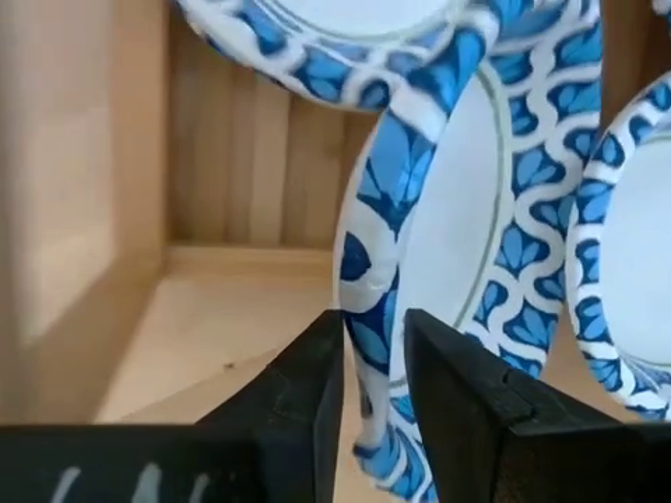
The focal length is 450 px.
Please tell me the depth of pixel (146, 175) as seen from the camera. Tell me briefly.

Looking through the camera, pixel (146, 175) is about 19.9 cm away.

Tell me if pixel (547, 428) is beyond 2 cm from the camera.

yes

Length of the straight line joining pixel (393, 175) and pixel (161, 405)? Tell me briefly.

The real-world distance between pixel (393, 175) and pixel (161, 405) is approximately 19.0 cm.

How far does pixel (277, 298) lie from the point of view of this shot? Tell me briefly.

The estimated depth of pixel (277, 298) from the camera is 22.7 cm.

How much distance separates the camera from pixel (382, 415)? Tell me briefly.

From where the picture was taken, pixel (382, 415) is about 10.9 cm away.

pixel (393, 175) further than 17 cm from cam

no

